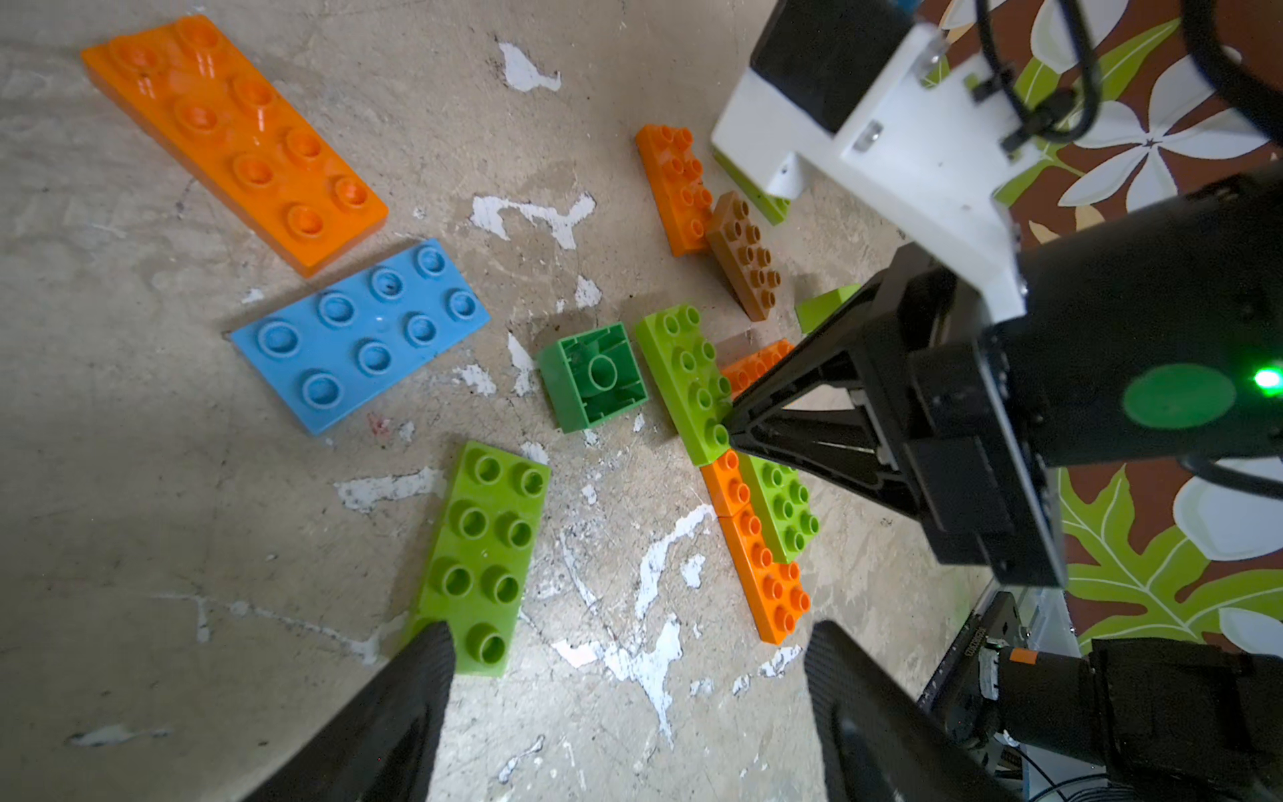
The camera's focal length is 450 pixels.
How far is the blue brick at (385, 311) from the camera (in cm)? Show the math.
True span: about 6.2 cm
Edges: (272, 385), (455, 267)
Span in pixels = sqrt((455 - 272)^2 + (385 - 267)^2) = 218 px
Distance from the camera = focal length * true span / span in pixels = 450 * 6.2 / 218 = 12.8 cm
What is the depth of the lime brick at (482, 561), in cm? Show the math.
True span: about 3.1 cm
Edges: (431, 549), (527, 572)
Span in pixels = sqrt((527 - 431)^2 + (572 - 549)^2) = 99 px
Distance from the camera = focal length * true span / span in pixels = 450 * 3.1 / 99 = 14.1 cm
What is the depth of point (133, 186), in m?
0.116
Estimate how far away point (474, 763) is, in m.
0.140
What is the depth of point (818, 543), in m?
0.272
